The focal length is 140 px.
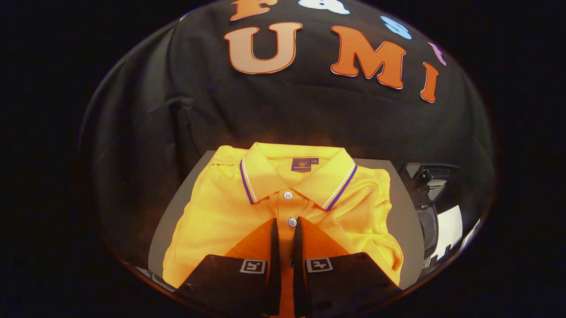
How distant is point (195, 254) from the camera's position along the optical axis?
0.10 meters

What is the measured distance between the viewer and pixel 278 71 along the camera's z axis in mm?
495

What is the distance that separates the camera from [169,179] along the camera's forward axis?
0.60m

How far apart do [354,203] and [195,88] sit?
84.8 cm

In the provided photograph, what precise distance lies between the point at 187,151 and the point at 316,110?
0.73m

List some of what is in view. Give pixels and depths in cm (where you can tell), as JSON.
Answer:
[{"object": "grey table", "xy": [404, 221]}, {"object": "black cloth wall", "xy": [283, 110], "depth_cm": 64.2}, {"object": "yellow polo shirt", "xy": [229, 212], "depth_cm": 18.3}]

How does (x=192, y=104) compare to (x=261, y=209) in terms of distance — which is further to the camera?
(x=192, y=104)

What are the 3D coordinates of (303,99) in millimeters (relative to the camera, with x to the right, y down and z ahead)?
(74, -340, 587)

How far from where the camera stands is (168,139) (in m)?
0.55

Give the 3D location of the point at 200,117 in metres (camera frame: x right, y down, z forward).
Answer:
(-0.475, -0.300, 0.658)

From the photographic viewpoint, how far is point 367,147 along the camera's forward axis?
2.413 feet

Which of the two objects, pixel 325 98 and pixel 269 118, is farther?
pixel 269 118

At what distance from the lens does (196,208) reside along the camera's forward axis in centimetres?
17.7

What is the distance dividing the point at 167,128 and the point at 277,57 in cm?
64.7

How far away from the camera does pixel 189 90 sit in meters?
0.52

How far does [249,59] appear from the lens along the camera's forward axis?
0.45m

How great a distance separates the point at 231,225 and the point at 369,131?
0.77 meters

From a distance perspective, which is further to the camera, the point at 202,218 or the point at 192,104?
the point at 192,104
